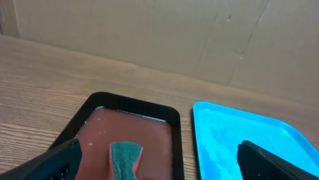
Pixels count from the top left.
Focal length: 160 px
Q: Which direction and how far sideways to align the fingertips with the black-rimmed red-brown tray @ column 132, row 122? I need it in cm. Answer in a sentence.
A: The left/right gap between the gripper fingers and the black-rimmed red-brown tray @ column 132, row 122 measures 5.8 cm to the left.
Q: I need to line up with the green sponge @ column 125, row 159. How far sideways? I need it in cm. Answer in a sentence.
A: The lateral move that lines the hand up with the green sponge @ column 125, row 159 is 5.1 cm to the left.
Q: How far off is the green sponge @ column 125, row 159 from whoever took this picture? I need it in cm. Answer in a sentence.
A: The distance from the camera to the green sponge @ column 125, row 159 comes out to 23.6 cm.
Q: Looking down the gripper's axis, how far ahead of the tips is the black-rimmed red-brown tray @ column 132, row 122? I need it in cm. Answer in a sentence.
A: The approach-axis offset between the TCP and the black-rimmed red-brown tray @ column 132, row 122 is 20.1 cm.
